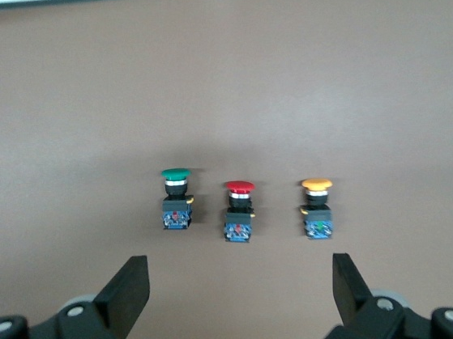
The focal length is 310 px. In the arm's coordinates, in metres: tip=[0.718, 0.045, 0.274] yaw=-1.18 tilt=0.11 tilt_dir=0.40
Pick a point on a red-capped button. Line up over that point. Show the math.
Red-capped button: at (237, 187)
Spot straight below the gripper: (251, 190)
Error right in the image ≈ -0.019 m
Error up in the image ≈ 0.006 m
Image right, in the arm's axes = (cos(yaw), sin(yaw)) = (cos(-1.18), sin(-1.18)) = (0.381, -0.925)
Image up, in the arm's axes = (-sin(yaw), cos(yaw)) = (0.925, 0.381)
Move = error right × image right + error up × image up = -0.019 × (0.381, -0.925) + 0.006 × (0.925, 0.381) = (-0.002, 0.020) m
New position = tip + move = (0.718, 0.045) + (-0.002, 0.020) = (0.716, 0.065) m
Length of the move = √((-0.002)² + 0.020²) = 0.02010 m
Lined up to begin with (within 0.02 m)? 0.02010 ≥ 0.02, so no
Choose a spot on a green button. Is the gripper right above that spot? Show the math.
Green button: at (179, 173)
Spot straight below the gripper: (251, 190)
Error right in the image ≈ -0.094 m
Error up in the image ≈ 0.025 m
Image right, in the arm's axes = (cos(yaw), sin(yaw)) = (cos(-1.18), sin(-1.18)) = (0.381, -0.925)
Image up, in the arm's axes = (-sin(yaw), cos(yaw)) = (0.925, 0.381)
Move = error right × image right + error up × image up = -0.094 × (0.381, -0.925) + 0.025 × (0.925, 0.381) = (-0.013, 0.096) m
New position = tip + move = (0.718, 0.045) + (-0.013, 0.096) = (0.705, 0.141) m
Length of the move = √((-0.013)² + 0.096²) = 0.097 m
Lined up (within 0.02 m)? 0.097 ≥ 0.02, so no
